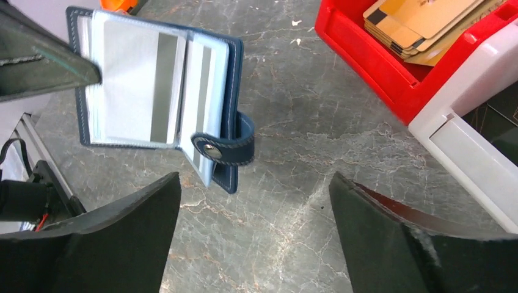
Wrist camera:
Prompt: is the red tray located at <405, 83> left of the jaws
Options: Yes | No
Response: No

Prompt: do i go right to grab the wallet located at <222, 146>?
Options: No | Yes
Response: No

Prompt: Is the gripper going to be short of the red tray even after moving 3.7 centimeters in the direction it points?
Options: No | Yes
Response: Yes

